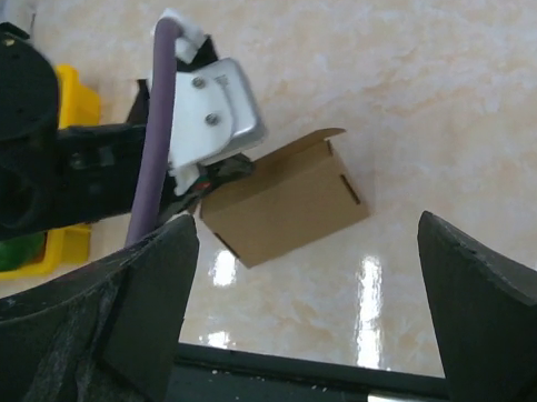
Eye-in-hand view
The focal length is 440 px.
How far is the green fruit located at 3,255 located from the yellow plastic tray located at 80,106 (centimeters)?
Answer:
19.2
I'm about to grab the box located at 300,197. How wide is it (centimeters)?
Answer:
13.0
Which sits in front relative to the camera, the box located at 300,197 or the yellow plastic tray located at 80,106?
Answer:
box
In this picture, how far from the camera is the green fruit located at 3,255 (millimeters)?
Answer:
416
